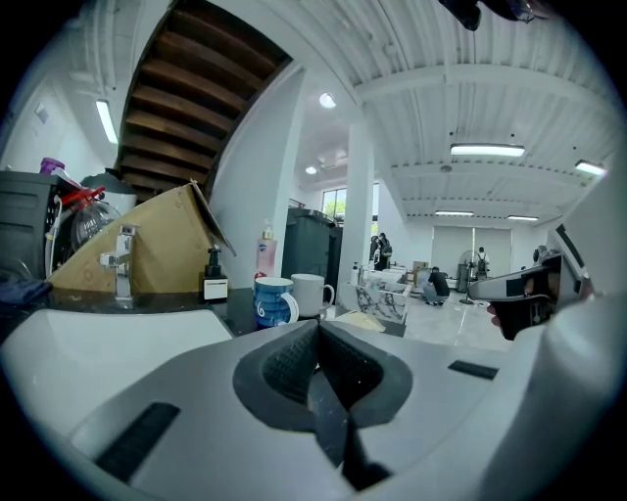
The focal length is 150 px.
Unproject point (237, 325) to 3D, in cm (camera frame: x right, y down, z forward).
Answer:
(-15.6, 15.5, 25.6)

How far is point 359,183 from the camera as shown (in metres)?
1.420

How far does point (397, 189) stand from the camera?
10.925ft

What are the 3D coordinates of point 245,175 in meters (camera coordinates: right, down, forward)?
(-0.611, -0.631, 1.144)

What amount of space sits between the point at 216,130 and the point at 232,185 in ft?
2.272

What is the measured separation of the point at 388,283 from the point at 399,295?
449 mm

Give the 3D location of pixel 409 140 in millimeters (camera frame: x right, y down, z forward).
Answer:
(1494, -1728, 1827)

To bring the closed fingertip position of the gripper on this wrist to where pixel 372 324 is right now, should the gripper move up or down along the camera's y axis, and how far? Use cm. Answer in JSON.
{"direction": "down", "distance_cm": 11.9}

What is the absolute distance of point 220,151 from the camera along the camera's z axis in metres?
1.378

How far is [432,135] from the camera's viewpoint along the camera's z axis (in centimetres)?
156.0

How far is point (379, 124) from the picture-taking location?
166.2cm

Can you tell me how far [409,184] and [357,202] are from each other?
2883 mm

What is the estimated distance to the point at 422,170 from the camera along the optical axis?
2.348 meters

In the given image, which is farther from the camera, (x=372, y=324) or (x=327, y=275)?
(x=327, y=275)

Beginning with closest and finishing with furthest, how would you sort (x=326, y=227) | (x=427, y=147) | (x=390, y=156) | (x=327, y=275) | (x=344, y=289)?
(x=344, y=289) → (x=326, y=227) → (x=327, y=275) → (x=427, y=147) → (x=390, y=156)

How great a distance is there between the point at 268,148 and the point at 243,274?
955mm

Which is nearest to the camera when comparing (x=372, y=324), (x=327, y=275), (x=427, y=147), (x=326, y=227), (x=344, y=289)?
(x=372, y=324)

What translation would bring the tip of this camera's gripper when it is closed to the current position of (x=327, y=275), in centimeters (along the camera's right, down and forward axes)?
(12.0, 24.1, 144.3)

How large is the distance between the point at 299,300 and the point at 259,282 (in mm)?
115

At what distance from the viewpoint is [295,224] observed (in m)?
1.084

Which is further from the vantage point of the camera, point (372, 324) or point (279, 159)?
point (279, 159)

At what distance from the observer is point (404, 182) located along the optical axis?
10.346 feet

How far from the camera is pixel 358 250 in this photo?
138.3 centimetres

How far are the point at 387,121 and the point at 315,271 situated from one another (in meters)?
2.244

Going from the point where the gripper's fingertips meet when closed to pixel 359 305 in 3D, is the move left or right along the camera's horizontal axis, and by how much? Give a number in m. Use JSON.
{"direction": "right", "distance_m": 0.282}

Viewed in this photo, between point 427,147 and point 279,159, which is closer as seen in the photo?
point 279,159

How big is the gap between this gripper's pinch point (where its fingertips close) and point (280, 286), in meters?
0.148
